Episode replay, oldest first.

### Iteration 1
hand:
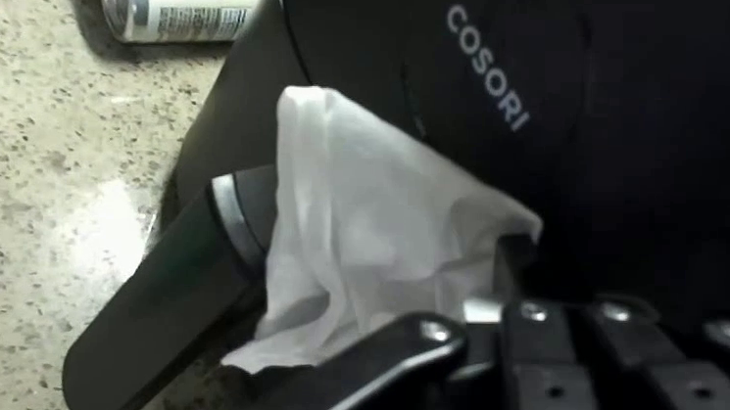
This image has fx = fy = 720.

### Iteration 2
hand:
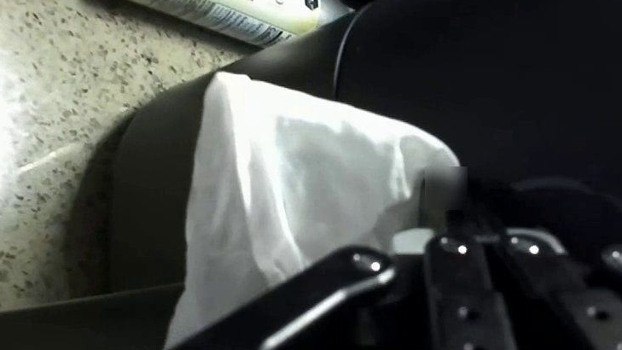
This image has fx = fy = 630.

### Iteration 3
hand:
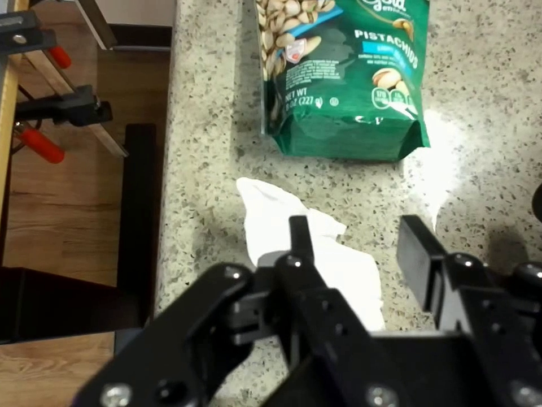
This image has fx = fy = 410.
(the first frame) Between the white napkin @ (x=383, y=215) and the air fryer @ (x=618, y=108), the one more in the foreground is the air fryer.
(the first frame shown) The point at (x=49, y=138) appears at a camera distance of 35.6 cm.
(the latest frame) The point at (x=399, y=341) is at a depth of 9.2 cm.
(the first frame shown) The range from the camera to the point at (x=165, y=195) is 36.8 cm.
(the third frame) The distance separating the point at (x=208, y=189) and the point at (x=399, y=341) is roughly 21.0 cm.
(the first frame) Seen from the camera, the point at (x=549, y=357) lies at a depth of 10.6 cm.
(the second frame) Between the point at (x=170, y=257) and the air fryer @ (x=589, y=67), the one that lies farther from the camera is the point at (x=170, y=257).
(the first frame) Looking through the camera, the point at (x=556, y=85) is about 15.8 cm away.
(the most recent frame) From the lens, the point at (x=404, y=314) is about 26.8 cm away.
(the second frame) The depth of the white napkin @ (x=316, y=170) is 17.1 cm.
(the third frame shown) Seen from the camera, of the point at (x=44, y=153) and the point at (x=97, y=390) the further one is the point at (x=44, y=153).
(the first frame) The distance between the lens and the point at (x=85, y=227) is 34.2 cm.
